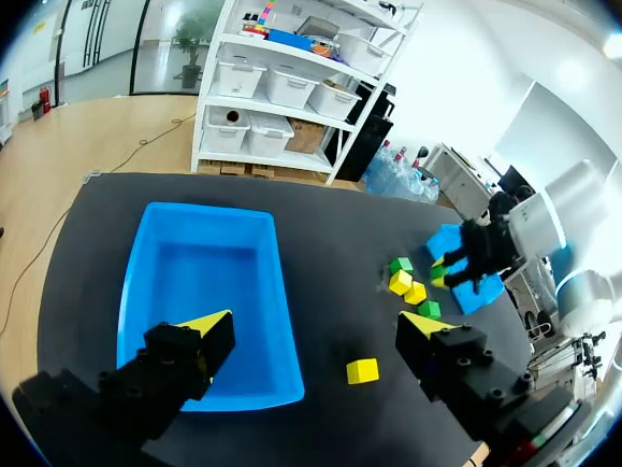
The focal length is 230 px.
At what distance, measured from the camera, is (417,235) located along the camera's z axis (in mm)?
552

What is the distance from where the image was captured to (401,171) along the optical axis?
70.09 inches

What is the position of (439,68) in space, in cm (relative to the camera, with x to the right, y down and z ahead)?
(147.1, -189.3, 175.9)

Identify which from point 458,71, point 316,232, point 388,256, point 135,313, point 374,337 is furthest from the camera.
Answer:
point 458,71

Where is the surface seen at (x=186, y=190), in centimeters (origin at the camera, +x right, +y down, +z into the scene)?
(-21.9, -7.4, 34.9)

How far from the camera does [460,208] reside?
279.4 centimetres

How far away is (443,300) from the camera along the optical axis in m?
0.423

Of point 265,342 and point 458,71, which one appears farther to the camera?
point 458,71

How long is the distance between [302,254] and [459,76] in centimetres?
308.4

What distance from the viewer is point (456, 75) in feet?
6.020

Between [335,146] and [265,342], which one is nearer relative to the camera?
[265,342]

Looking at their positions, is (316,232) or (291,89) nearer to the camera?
(316,232)

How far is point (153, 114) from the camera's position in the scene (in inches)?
65.71

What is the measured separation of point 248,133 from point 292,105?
14.58 inches

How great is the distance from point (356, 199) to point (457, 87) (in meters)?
2.854

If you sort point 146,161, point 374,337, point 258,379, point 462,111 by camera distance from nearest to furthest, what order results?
point 258,379 < point 374,337 < point 146,161 < point 462,111

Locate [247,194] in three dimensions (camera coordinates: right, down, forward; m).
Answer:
(-0.117, -0.072, 0.402)

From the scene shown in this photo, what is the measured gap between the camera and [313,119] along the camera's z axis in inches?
54.70

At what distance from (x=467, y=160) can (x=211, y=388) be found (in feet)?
11.447

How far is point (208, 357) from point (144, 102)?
2971mm

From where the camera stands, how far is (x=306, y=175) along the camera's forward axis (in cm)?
189.4

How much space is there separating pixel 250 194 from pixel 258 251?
0.454 feet

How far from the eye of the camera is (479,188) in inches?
96.22
